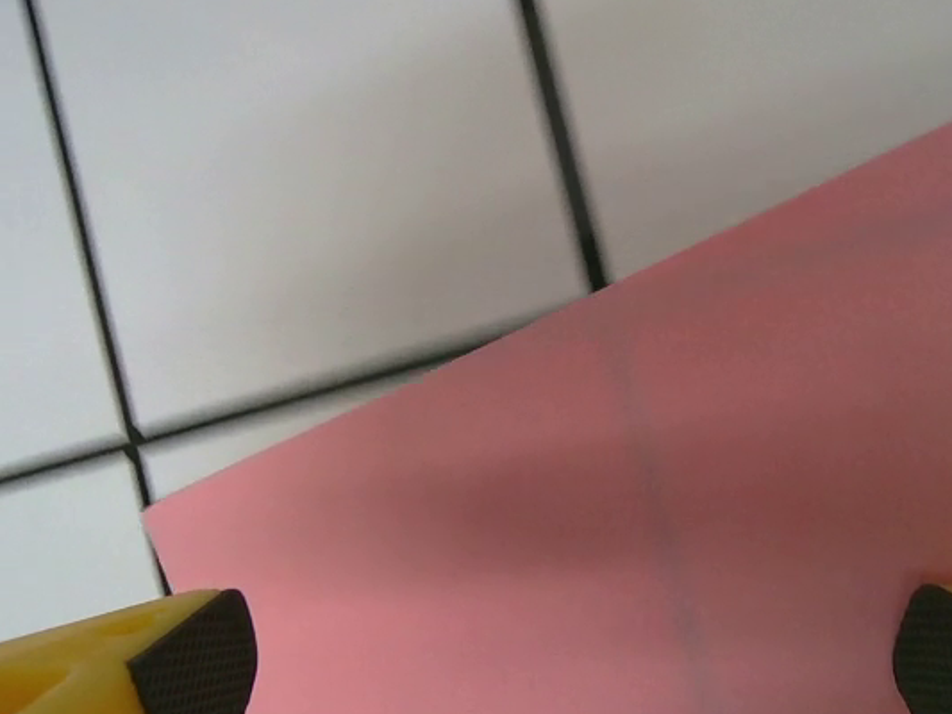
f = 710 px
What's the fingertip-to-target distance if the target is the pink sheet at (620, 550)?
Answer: about 1.4cm
